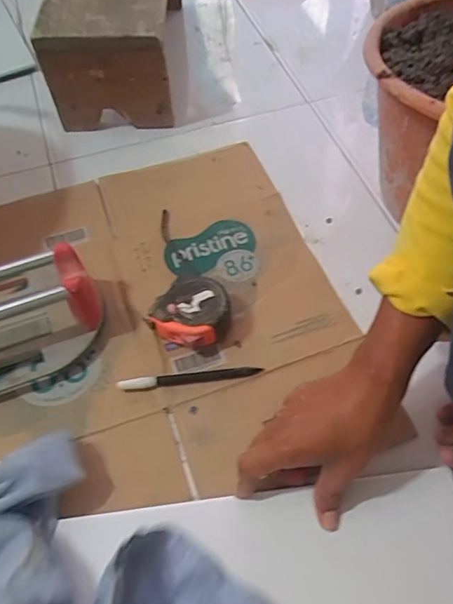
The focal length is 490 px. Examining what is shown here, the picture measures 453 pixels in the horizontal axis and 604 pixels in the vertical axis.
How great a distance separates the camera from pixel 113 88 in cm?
69.9

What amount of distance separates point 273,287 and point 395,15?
338mm

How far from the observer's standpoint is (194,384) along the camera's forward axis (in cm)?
51.8

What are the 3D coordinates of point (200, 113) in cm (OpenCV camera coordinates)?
(-4.0, -28.7, 75.1)

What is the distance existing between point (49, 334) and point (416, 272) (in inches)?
14.76

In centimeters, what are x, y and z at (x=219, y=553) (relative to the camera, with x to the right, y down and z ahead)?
(-0.6, 21.5, 42.5)

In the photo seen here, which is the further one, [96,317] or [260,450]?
[96,317]

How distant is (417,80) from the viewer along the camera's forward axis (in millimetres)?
515

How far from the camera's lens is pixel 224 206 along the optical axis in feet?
2.153

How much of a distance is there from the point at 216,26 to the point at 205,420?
770 millimetres

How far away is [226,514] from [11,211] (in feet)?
1.561

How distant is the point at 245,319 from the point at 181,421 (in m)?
0.135

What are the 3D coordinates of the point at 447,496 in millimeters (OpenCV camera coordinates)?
(205, 180, 458)

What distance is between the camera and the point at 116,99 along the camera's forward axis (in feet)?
2.341

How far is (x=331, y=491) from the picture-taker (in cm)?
42.2

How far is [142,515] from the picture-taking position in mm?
445

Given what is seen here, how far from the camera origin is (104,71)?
67.9 centimetres

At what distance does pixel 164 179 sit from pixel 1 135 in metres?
0.261

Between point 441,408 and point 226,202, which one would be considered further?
point 226,202

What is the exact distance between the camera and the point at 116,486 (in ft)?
1.531

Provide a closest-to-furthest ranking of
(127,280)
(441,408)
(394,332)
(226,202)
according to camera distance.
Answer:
(394,332)
(441,408)
(127,280)
(226,202)

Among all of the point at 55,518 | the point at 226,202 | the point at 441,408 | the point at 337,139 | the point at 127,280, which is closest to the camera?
the point at 55,518

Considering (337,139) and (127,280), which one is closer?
(127,280)
